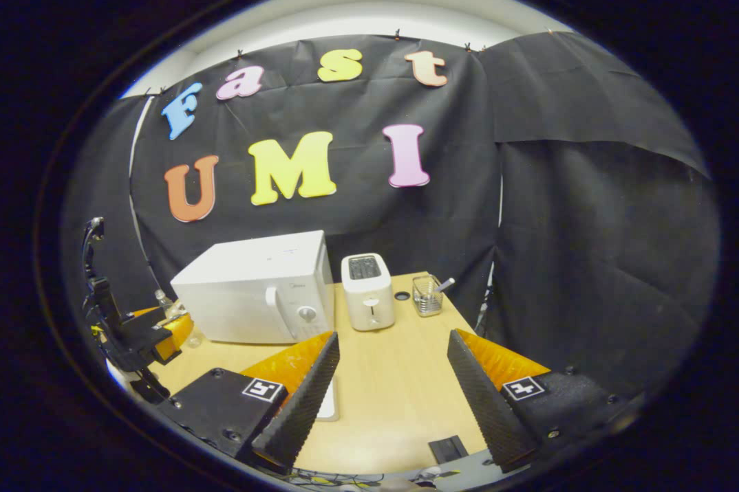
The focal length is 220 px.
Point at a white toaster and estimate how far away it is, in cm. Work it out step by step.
Pixel: (365, 276)
Endpoints: (345, 295), (391, 287)
Size in pixels = sqrt((391 - 345)^2 + (295 - 287)^2) = 47 px
Real size: about 11.5 cm
Distance from the camera = focal length * real size / size in pixels = 220 * 11.5 / 47 = 53.8 cm
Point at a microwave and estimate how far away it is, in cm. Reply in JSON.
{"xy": [252, 288], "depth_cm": 41.2}
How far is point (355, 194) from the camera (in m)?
0.816
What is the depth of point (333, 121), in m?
0.709
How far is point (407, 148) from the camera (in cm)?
78.3
